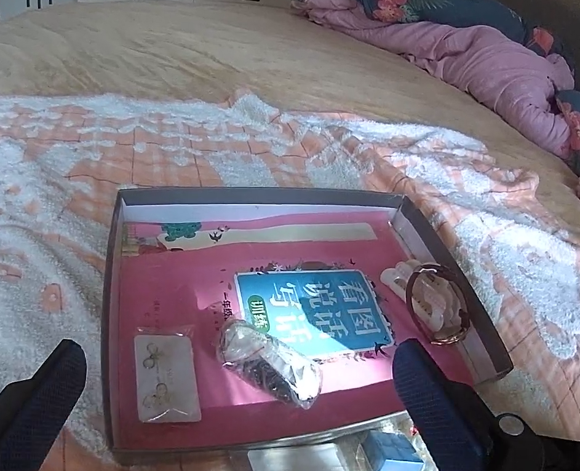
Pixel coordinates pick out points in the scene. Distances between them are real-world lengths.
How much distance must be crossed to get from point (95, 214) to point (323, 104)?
46.6 centimetres

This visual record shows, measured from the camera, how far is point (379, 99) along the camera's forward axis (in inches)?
30.57

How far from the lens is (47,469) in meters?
0.16

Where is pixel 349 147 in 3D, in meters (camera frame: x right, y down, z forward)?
(0.085, -0.121, 0.514)

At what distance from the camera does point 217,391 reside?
0.23m

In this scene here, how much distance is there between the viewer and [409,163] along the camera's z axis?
1.751 feet

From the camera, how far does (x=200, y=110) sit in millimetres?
531

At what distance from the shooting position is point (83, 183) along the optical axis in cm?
35.5

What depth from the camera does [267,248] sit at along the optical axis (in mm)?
347

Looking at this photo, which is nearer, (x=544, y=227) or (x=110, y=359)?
(x=110, y=359)

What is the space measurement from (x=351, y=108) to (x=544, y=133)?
2.175ft

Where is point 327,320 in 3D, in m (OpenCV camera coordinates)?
(0.031, 0.068, 0.300)

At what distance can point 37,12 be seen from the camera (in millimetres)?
1019

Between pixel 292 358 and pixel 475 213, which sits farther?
pixel 475 213

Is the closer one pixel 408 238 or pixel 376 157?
pixel 408 238

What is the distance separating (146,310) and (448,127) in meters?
0.74

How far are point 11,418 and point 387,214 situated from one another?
1.323 ft

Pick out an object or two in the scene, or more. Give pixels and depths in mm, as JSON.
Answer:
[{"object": "white clip", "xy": [397, 276], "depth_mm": 335}, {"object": "pink quilt", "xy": [496, 65], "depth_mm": 961}, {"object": "beige bedspread", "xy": [176, 39], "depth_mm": 852}, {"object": "orange-and-white terry blanket", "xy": [3, 230], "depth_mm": 277}, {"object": "blue label", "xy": [310, 310], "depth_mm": 302}, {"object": "shallow grey tray", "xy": [490, 342], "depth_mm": 290}]
